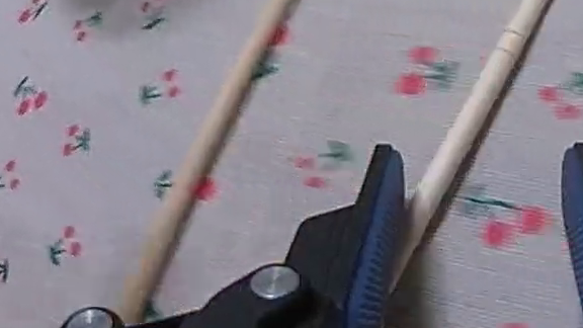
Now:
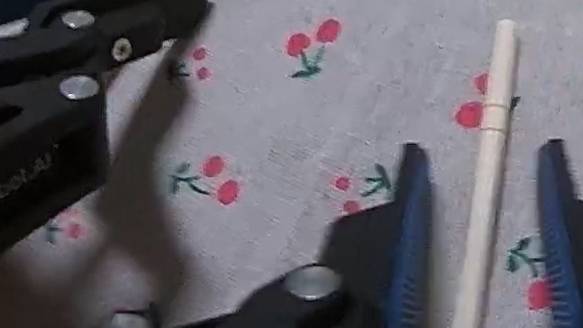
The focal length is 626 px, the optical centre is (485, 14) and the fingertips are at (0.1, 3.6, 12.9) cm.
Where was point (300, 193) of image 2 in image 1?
[268, 179]
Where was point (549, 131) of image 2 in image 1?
[487, 88]
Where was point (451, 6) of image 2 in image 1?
out of view
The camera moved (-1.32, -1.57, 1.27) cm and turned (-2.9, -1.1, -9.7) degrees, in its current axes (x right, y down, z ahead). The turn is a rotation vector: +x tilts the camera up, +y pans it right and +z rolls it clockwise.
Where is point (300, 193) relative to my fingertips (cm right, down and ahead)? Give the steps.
In image 1: (268, 179)
Lens distortion: significant, but it mostly cancels in the depth
With the camera's turn undone = (268, 179) rotated by (2.9, 1.1, 9.7) degrees = (262, 108)
Parallax in y = 108 - 193 = -85 px
Pixels from centre = 108 - 14 = 94 px
Depth = (focal length * move down - pixels from centre * move ahead) / parallax = (626 * (-1.57) - 94 * 1.27) / (-85) = (-982.82 - 119.38) / (-85) = -1102.2 / (-85) = 13.0 cm
Right of the camera: about -4.1 cm
Down from the camera: about 3.9 cm
From the fingertips = (right, down, depth) - fingertips = (-4.1, 3.9, 13.0) - (0.1, 3.6, 12.9) = (-4.2, 0.3, 0.1) cm
Between the fingers? maybe
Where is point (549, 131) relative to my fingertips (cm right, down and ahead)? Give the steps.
In image 1: (487, 88)
Lens distortion: small
With the camera's turn undone = (487, 88) rotated by (2.9, 1.1, 9.7) degrees = (489, 56)
Parallax in y = 56 - 131 = -75 px
Pixels from centre = 56 - 14 = 42 px
Depth = (focal length * move down - pixels from centre * move ahead) / parallax = (626 * (-1.57) - 42 * 1.27) / (-75) = (-982.82 - 53.34) / (-75) = -1036.16 / (-75) = 13.8 cm
Right of the camera = (x - centre x) * depth / focal length = (549 - 485) * 13.8 / 626 = 1.4 cm
Down from the camera = (y - centre y) * depth / focal length = (131 - 14) * 13.8 / 626 = 2.6 cm
From the fingertips = (right, down, depth) - fingertips = (1.4, 2.6, 13.8) - (0.1, 3.6, 12.9) = (1.3, -1.0, 0.9) cm
Between the fingers? maybe
